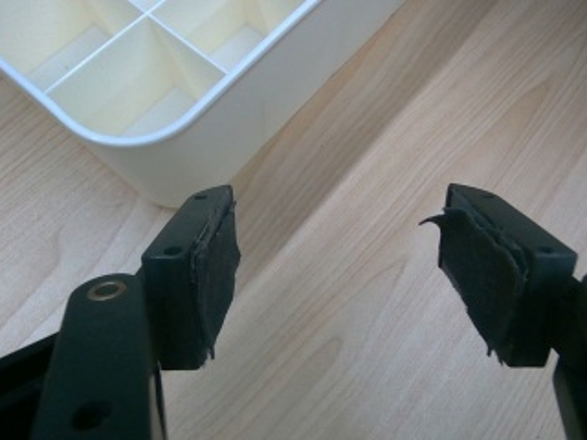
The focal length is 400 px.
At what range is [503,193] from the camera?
20.4 cm

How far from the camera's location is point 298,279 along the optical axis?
188mm

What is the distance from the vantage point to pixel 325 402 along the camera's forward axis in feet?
0.563

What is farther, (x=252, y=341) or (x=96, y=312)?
(x=252, y=341)

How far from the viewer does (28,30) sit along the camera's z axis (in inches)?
7.90

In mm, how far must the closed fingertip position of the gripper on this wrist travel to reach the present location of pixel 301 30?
82

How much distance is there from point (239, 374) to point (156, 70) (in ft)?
0.489

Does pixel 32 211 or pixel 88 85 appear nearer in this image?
pixel 88 85

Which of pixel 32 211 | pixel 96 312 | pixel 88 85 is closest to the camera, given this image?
pixel 96 312

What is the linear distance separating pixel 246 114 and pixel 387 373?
0.417 ft

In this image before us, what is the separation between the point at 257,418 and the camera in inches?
6.66

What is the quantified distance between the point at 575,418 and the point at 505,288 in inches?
0.95

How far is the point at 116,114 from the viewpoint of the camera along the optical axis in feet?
0.637

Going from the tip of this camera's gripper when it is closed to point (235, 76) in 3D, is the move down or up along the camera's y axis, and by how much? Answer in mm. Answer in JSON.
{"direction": "up", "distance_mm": 49}

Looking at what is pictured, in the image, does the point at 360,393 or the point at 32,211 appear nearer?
the point at 360,393

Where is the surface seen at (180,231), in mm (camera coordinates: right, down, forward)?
(-24, 3, 85)

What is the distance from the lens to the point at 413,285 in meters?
0.188

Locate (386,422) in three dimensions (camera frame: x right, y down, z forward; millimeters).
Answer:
(40, 87, 169)

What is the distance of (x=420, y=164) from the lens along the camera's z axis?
208mm

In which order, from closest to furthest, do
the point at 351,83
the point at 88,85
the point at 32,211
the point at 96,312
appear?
the point at 96,312
the point at 88,85
the point at 32,211
the point at 351,83

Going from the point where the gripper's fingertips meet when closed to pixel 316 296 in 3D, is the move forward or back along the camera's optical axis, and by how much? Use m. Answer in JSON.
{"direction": "forward", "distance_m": 0.075}

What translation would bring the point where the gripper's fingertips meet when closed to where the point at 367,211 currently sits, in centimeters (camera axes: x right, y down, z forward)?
(2.2, -0.6, 8.9)

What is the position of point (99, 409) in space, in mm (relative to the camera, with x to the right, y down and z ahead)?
(-25, 25, 53)

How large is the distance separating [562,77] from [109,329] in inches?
10.63

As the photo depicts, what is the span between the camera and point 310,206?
0.656 feet

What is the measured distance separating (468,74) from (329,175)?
10.6 cm

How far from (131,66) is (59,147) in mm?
62
